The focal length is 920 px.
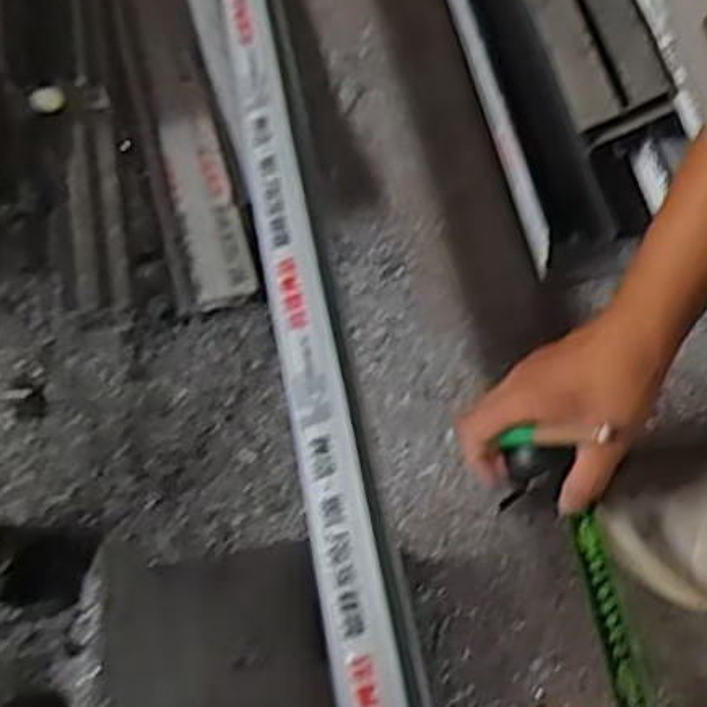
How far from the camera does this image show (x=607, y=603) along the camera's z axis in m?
0.54

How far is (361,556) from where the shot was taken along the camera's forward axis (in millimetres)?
531

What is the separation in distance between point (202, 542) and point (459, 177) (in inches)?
16.25

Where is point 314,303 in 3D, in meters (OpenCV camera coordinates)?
(-0.024, -0.032, 0.648)

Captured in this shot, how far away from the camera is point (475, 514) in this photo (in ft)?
2.15

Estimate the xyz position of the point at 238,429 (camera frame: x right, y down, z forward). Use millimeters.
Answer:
(-86, 61, 724)

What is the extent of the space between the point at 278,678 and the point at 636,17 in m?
0.60

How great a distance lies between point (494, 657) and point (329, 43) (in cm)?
63.9

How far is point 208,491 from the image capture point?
0.70 meters

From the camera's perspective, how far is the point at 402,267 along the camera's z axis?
800 millimetres

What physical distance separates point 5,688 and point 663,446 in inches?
18.34

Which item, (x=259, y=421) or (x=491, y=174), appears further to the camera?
(x=491, y=174)

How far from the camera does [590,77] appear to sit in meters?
0.77

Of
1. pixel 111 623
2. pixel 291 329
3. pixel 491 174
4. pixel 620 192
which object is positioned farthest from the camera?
pixel 491 174

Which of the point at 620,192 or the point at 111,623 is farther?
the point at 620,192

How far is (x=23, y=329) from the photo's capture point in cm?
81.3

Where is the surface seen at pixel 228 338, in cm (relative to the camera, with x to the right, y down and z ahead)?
(-9.8, -0.9, 77.1)

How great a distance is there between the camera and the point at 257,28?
797 mm

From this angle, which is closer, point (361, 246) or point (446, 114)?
point (361, 246)

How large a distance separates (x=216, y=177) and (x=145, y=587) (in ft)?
1.34

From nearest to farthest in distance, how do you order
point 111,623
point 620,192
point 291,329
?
point 111,623 < point 291,329 < point 620,192

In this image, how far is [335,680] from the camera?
1.653ft

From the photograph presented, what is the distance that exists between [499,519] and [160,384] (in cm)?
29.0
